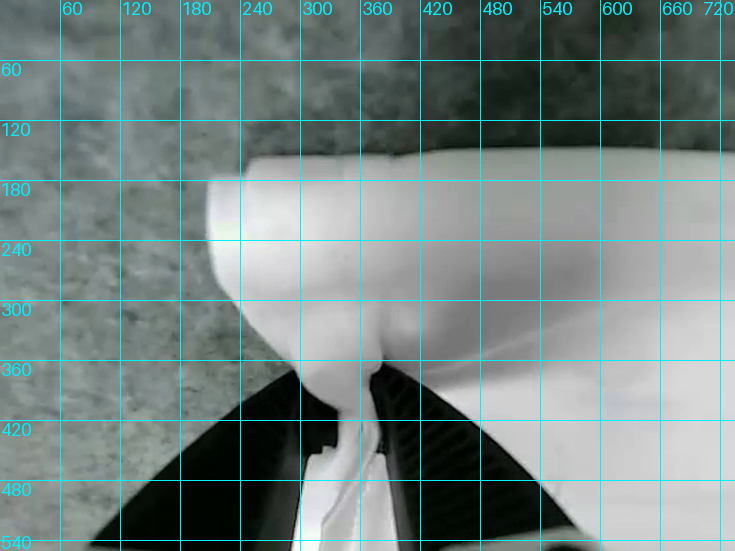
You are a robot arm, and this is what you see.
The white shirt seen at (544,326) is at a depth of 10.8cm.
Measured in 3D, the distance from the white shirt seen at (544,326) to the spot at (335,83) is 5.9cm.
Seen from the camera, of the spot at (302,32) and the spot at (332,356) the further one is the spot at (332,356).
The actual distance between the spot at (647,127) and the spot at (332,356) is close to 6.4cm.
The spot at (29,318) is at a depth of 10.5cm.
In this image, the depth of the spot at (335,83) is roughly 7.7cm.
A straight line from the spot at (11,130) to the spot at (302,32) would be 4.1cm long.
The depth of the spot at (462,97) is 8.0cm.
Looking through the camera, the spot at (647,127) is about 8.6cm away.
